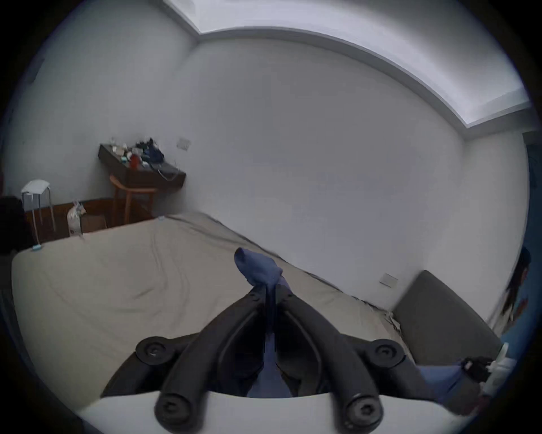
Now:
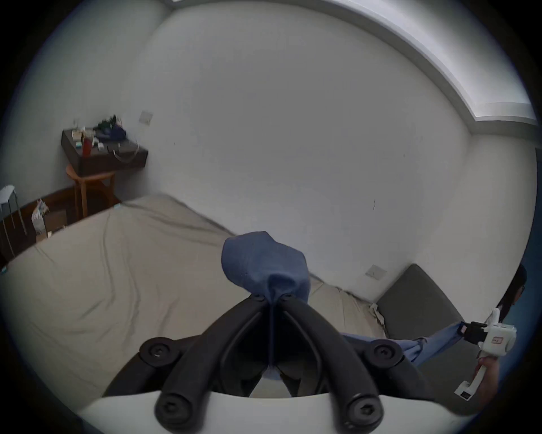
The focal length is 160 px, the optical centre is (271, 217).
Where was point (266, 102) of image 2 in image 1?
[289, 138]
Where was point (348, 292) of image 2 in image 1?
[364, 301]
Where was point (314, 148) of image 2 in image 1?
[329, 175]
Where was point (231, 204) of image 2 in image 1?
[262, 222]
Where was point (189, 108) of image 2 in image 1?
[225, 141]
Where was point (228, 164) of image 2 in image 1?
[260, 189]
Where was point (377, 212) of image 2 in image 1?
[384, 225]
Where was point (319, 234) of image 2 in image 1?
[336, 247]
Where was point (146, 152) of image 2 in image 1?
[184, 174]
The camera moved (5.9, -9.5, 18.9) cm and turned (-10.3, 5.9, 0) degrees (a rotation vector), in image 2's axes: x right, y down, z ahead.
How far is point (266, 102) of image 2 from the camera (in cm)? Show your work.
Match in image 1: (289, 138)
Lens distortion: too large to triangulate
Depth ≈ 76.7 cm
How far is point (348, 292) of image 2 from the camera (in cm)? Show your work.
Match in image 1: (364, 301)
Lens distortion: too large to triangulate
Depth ≈ 109.5 cm
